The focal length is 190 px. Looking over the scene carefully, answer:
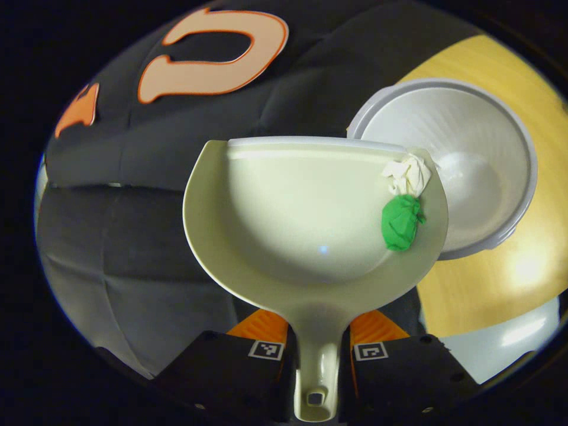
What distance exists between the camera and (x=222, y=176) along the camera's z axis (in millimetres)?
154

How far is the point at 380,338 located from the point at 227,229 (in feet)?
0.437

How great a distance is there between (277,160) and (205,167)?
6.1 centimetres

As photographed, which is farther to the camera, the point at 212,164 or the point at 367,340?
the point at 212,164

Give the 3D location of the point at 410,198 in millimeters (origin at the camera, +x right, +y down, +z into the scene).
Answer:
(91, -13, 115)

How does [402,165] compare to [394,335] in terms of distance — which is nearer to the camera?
[394,335]

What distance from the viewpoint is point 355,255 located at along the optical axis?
132mm

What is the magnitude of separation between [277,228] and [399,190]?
0.337 ft

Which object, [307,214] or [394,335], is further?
[307,214]

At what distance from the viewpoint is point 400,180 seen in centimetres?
12.6

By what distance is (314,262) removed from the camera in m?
0.136

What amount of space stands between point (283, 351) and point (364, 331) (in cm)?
4.3

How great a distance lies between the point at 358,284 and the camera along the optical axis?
114mm

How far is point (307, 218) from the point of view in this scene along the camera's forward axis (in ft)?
0.469

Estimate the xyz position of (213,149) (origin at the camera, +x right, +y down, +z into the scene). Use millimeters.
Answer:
(-63, -62, 150)

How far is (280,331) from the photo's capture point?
0.080 metres

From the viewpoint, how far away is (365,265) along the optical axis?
0.419 ft

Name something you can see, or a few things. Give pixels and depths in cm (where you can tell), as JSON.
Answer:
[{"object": "green paper wad", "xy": [401, 222], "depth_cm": 11.3}, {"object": "white paper wad", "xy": [409, 175], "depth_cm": 12.1}, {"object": "white garbage bin", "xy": [470, 171]}, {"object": "pale dustpan", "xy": [294, 219], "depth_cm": 14.5}, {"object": "wooden desktop", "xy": [565, 195]}]
